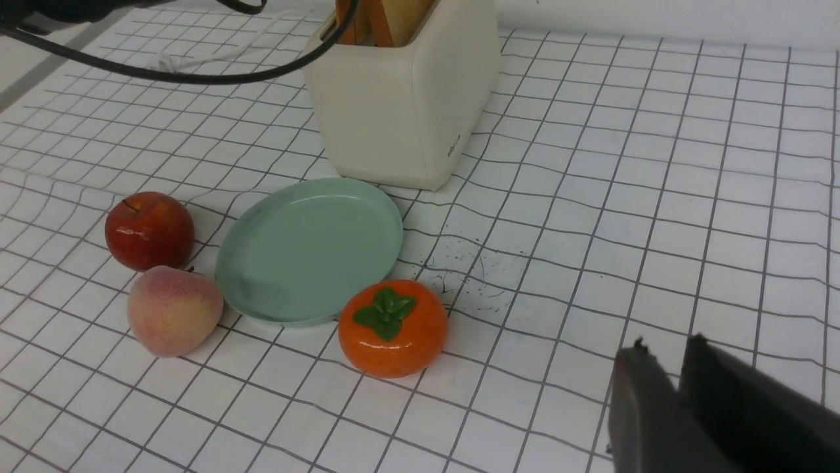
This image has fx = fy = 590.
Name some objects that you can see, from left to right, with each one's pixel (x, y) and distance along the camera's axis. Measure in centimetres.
- red apple: [146, 230], 57.6 cm
- peach: [171, 311], 50.3 cm
- green plate: [297, 256], 60.5 cm
- orange persimmon: [392, 328], 46.3 cm

